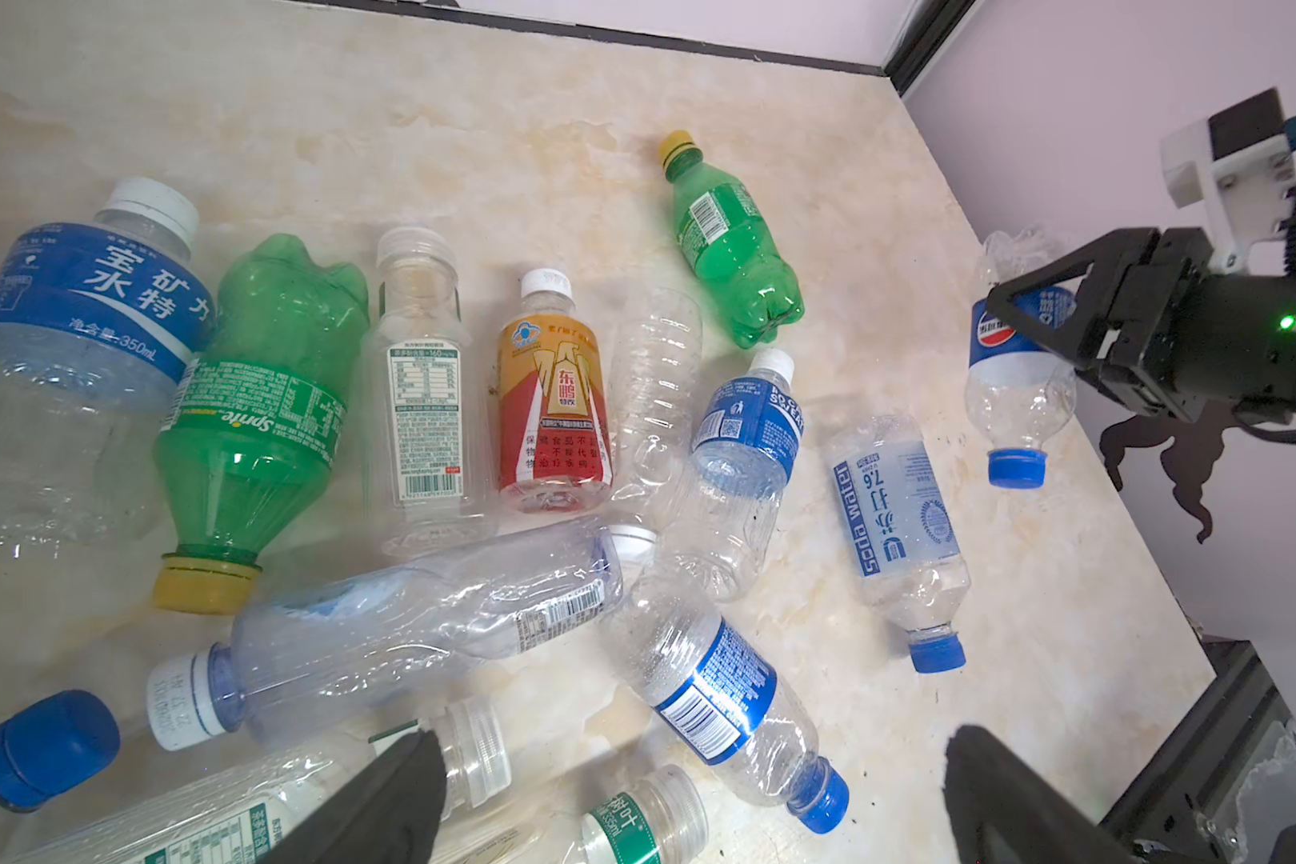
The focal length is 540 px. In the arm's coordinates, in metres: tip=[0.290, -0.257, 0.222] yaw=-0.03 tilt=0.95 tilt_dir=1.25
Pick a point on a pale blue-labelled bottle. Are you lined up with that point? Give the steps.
Pale blue-labelled bottle: at (913, 571)
Where the gripper would land, going straight down: (527, 736)
Offset right in the image ≈ 0.226 m
Offset up in the image ≈ 0.087 m
Image right, in the arm's axes = (cos(yaw), sin(yaw)) = (cos(-0.03), sin(-0.03)) = (1.000, -0.030)
Image up, in the arm's axes = (-sin(yaw), cos(yaw)) = (0.030, 1.000)
Move = offset right × image right + offset up × image up = 0.226 × (1.000, -0.030) + 0.087 × (0.030, 1.000) = (0.229, 0.080) m
Target = tip + move = (0.290, -0.257) + (0.229, 0.080) = (0.519, -0.177) m
Distance to move = √(0.229² + 0.080²) = 0.243 m
Lined up (within 0.02 m)? 0.243 ≥ 0.02, so no
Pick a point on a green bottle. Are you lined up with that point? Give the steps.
Green bottle: at (251, 428)
Where the gripper would land, going straight down: (527, 736)
Offset right in the image ≈ -0.130 m
Offset up in the image ≈ 0.110 m
Image right, in the arm's axes = (cos(yaw), sin(yaw)) = (cos(-0.03), sin(-0.03)) = (1.000, -0.030)
Image up, in the arm's axes = (-sin(yaw), cos(yaw)) = (0.030, 1.000)
Move = offset right × image right + offset up × image up = -0.130 × (1.000, -0.030) + 0.110 × (0.030, 1.000) = (-0.127, 0.114) m
Target = tip + move = (0.290, -0.257) + (-0.127, 0.114) = (0.163, -0.143) m
Distance to move = √((-0.127)² + 0.114²) = 0.171 m
Lined up (within 0.02 m)? 0.171 ≥ 0.02, so no
